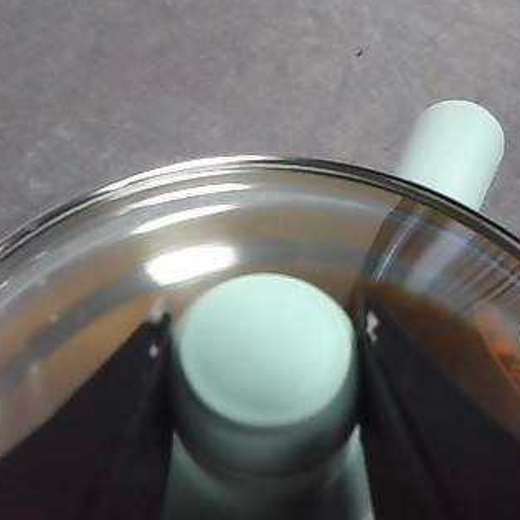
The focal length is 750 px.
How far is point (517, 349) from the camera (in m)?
0.157
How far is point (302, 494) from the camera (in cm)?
10.9
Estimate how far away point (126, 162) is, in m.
0.412
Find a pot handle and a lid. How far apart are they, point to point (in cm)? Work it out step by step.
Pot handle: at (453, 157), depth ≈ 23.1 cm
Lid: at (38, 314), depth ≈ 16.3 cm
Offset in the image plane ≈ 11.2 cm
Depth offset = 23.1 - 16.3 = 6.8 cm
Total distance = √(offset in the image plane² + depth offset²) = √(11.2² + 6.8²) = 13.1 cm
